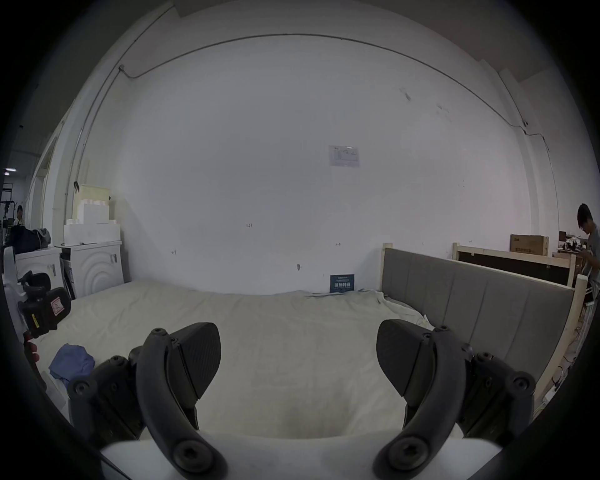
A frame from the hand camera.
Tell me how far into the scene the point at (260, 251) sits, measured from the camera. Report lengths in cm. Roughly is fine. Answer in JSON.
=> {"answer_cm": 119}
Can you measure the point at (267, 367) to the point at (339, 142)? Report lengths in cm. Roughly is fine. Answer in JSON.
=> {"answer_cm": 139}
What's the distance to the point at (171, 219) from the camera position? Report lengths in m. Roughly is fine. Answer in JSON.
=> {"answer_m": 1.15}
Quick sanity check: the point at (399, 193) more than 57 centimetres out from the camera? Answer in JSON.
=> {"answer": true}
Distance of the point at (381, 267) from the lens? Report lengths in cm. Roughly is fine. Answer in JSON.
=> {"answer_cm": 115}
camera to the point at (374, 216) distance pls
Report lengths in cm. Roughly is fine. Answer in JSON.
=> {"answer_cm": 121}
